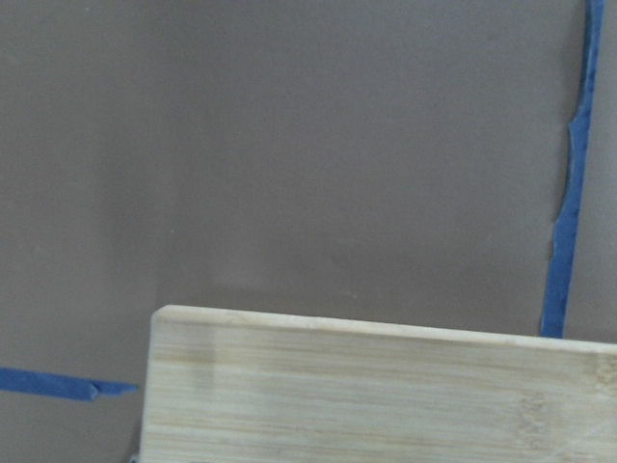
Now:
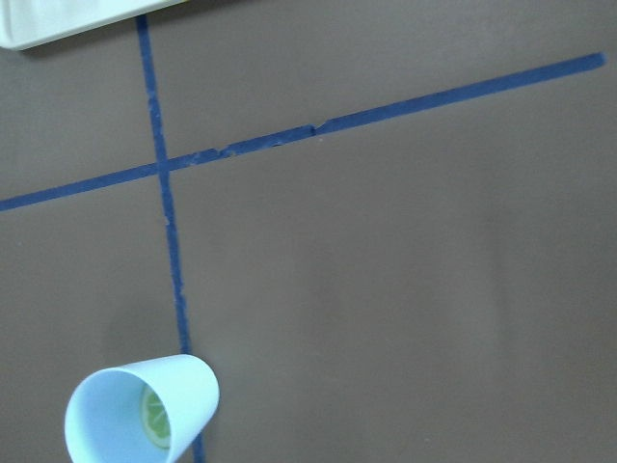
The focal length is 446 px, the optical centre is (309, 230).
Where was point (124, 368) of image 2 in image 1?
out of view
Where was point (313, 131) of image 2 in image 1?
out of view
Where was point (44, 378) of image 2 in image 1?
out of view
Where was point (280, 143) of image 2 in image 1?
out of view
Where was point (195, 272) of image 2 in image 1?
out of view
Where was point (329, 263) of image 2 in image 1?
out of view
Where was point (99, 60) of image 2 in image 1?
out of view
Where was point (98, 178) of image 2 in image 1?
out of view
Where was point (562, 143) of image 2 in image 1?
out of view
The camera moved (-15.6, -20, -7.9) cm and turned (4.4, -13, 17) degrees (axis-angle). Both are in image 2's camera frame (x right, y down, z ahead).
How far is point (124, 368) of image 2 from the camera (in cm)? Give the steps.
In image 1: out of view, so can't triangulate
Depth by eye ≈ 26.9 cm
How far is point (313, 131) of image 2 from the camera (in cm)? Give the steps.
In image 1: out of view, so can't triangulate
Depth by eye ≈ 33.2 cm
